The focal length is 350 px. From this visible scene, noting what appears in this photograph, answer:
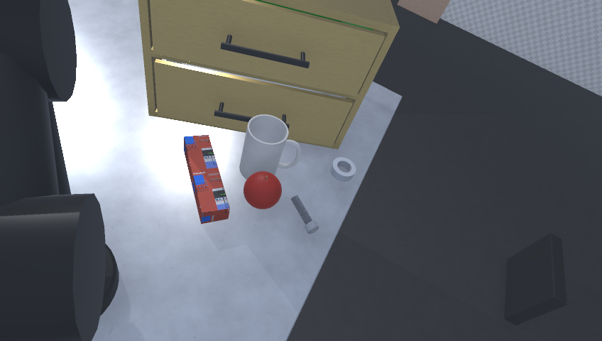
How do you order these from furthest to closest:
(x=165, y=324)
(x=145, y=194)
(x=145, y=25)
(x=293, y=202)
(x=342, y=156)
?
(x=342, y=156)
(x=293, y=202)
(x=145, y=194)
(x=145, y=25)
(x=165, y=324)

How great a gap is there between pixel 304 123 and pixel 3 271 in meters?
0.580

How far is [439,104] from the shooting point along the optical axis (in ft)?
8.726

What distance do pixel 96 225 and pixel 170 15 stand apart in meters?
0.398

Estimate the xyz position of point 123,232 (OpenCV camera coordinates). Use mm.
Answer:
(-284, 99, 566)

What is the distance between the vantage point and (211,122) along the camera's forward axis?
0.729 metres

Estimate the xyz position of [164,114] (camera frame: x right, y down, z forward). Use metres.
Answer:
(-0.274, -0.113, 0.711)

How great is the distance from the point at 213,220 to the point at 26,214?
398 mm

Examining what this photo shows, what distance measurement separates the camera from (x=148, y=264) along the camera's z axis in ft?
1.789

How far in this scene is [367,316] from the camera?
4.902 ft

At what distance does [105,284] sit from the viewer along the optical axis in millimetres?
480

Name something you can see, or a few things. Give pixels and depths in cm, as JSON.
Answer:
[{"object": "bolt", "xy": [304, 215], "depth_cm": 65.3}, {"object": "mug", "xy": [264, 152], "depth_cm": 62.3}, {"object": "box", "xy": [205, 179], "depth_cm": 62.5}]

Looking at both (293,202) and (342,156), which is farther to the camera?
(342,156)

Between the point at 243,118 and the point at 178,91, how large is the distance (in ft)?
0.429

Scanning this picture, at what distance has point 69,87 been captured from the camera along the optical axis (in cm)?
33.4

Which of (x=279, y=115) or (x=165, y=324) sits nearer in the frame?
(x=165, y=324)

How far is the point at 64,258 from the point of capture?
21.3 cm

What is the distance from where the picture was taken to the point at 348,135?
85.1 centimetres
